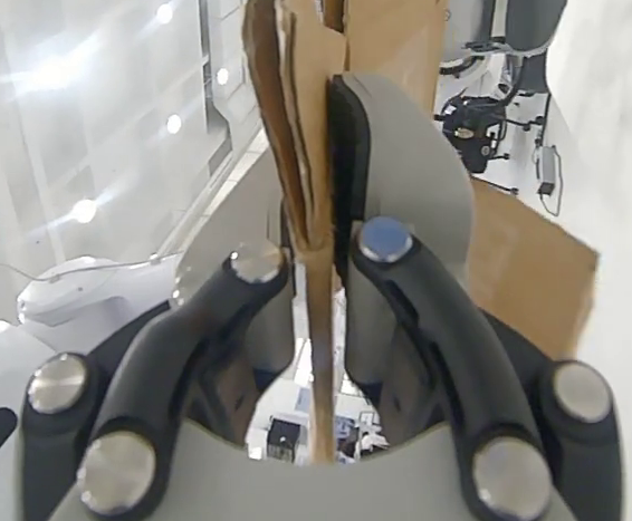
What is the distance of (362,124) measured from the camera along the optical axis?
0.340 feet

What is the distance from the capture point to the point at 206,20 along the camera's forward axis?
20.395 feet

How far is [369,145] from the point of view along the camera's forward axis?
0.340 ft

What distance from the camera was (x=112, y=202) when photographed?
557.7cm

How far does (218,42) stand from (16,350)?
6678 mm

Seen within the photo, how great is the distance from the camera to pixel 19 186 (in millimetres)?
4526

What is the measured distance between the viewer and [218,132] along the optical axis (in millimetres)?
7108

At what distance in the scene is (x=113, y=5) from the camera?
4.842 meters

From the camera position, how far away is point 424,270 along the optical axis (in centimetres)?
8.7

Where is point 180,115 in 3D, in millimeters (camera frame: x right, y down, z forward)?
(-1521, -1700, 6196)

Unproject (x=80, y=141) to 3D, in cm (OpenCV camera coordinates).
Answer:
(-218.1, -110.2, 497.0)

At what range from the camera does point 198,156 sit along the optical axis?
6.691m

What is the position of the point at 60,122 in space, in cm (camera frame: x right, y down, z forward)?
(-226.9, -121.5, 468.4)

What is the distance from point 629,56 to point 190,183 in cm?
651.1
